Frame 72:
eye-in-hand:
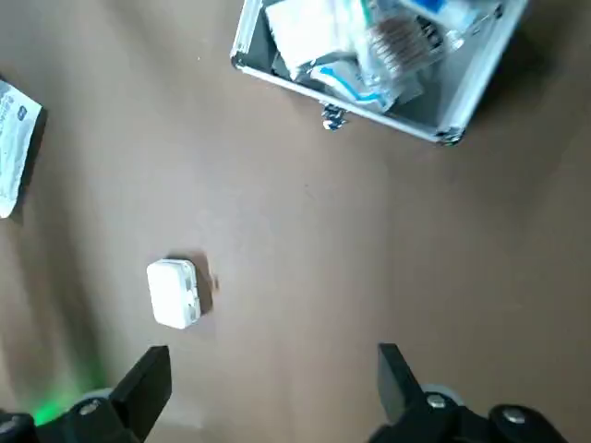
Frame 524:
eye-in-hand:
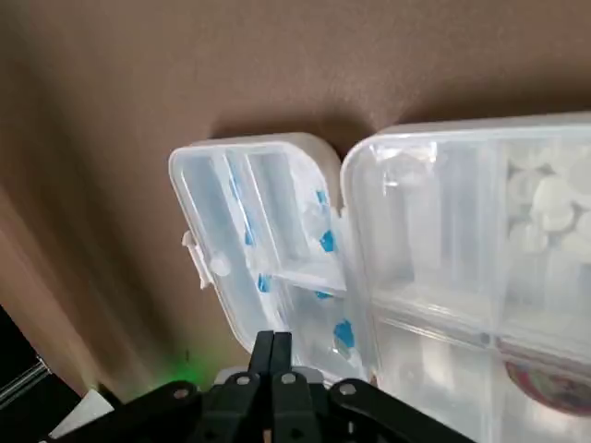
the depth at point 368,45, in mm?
93 mm
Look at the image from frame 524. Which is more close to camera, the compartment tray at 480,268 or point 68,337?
The compartment tray at 480,268
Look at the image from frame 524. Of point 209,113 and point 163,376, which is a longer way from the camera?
Point 163,376
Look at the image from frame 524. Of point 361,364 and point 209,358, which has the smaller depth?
Point 361,364
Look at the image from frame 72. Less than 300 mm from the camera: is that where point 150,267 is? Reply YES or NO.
NO
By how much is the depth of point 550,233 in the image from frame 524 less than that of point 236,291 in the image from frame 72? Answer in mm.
515 mm
